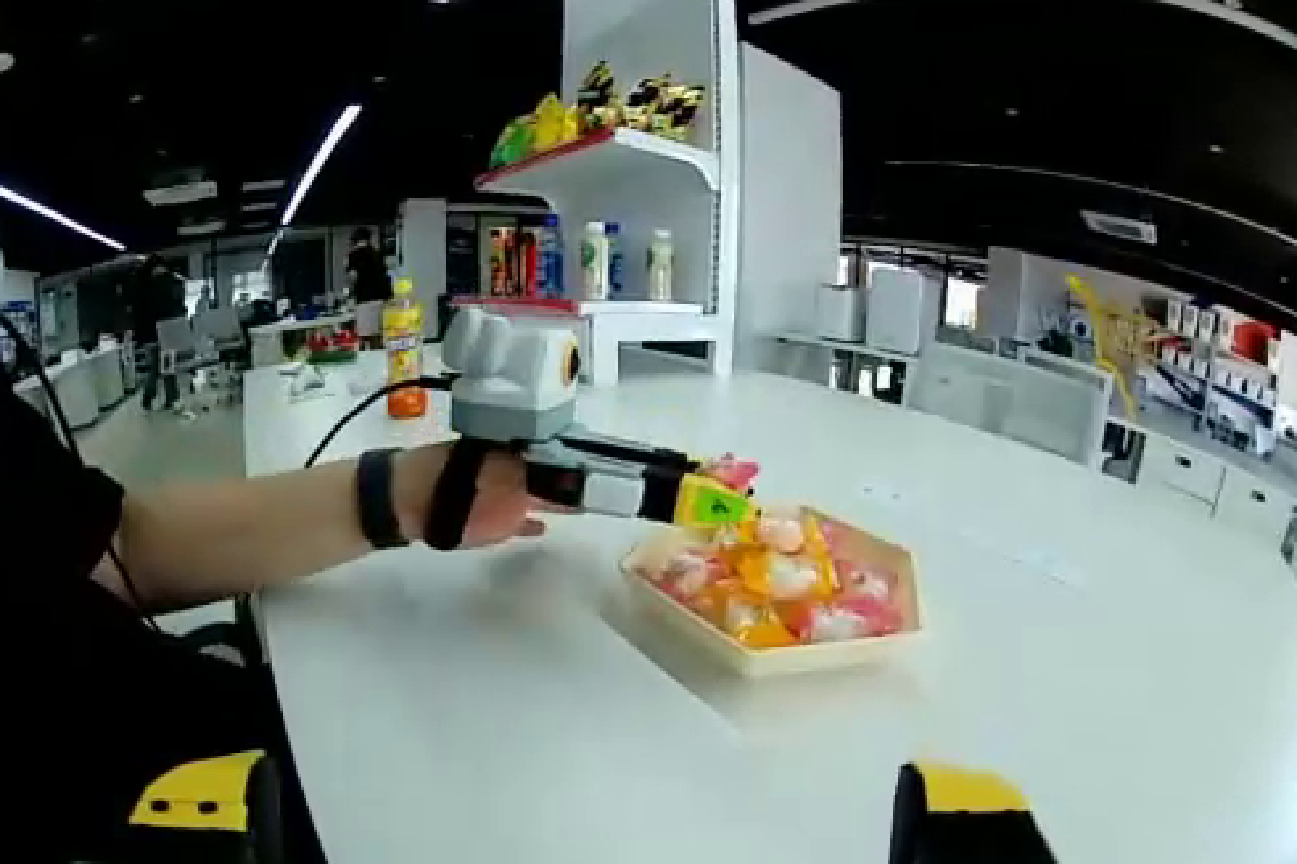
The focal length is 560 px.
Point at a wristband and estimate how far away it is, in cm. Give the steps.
Pixel: (379, 524)
Edges: (374, 450), (385, 547)
Size in pixels = √((385 - 374)² + (547 - 450)²) = 98 px
True size ≈ 6.4 cm
Distance from the camera = focal length × true size / size in pixels = 560 × 6.4 / 98 = 36.6 cm
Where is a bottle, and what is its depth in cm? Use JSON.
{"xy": [402, 315], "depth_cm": 78.4}
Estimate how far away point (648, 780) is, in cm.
23.0
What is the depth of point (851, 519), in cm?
49.9
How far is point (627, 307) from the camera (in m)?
1.07
